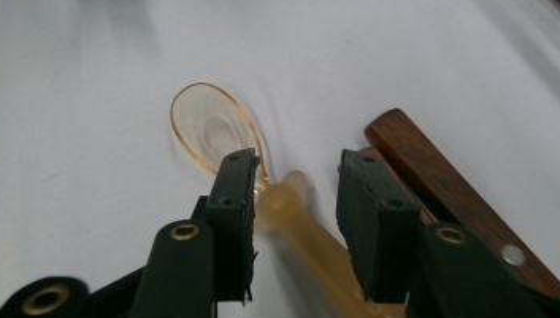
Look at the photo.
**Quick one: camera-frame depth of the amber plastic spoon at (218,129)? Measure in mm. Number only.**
139

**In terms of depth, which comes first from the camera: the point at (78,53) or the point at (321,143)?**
point at (321,143)

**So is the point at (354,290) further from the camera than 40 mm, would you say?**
yes

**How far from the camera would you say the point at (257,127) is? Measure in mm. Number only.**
138

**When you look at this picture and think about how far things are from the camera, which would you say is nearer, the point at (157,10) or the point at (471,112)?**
point at (471,112)

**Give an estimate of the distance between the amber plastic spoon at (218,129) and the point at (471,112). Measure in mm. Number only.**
101

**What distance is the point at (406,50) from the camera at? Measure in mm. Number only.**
151

